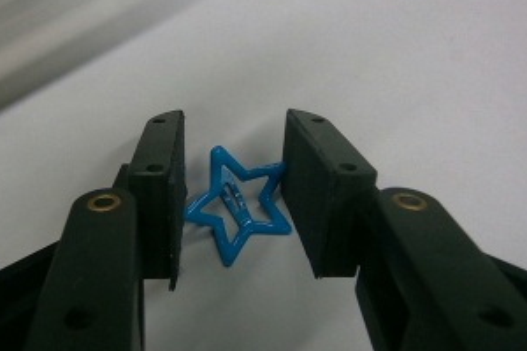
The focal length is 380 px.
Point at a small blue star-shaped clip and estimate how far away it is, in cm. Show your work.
Location: (231, 195)
Edges: (226, 266), (251, 169)
Size in pixels = sqrt((251 - 226)^2 + (266 - 169)^2) = 100 px
True size: about 2.8 cm
Distance from the camera = focal length * true size / size in pixels = 380 * 2.8 / 100 = 10.6 cm
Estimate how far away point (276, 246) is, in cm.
10.7
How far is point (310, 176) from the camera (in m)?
0.086
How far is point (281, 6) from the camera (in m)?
0.134
